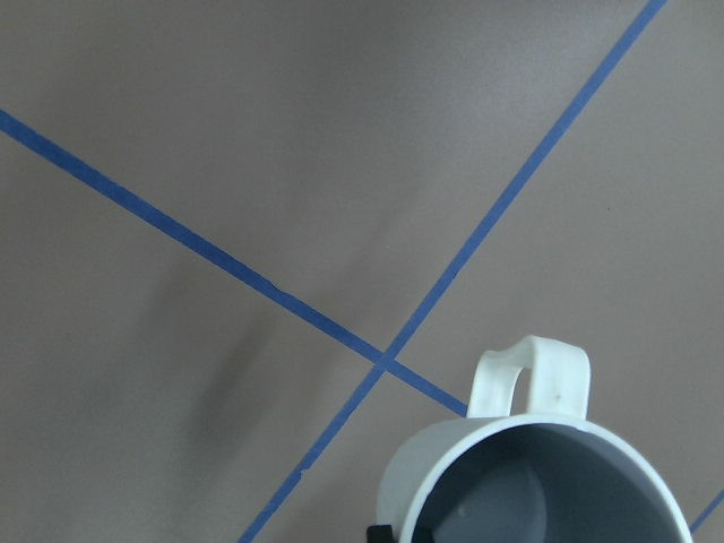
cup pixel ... (532,390)
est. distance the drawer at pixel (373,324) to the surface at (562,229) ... no drawer in view
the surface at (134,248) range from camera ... 31 cm
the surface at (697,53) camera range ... 36 cm
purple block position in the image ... not in this picture
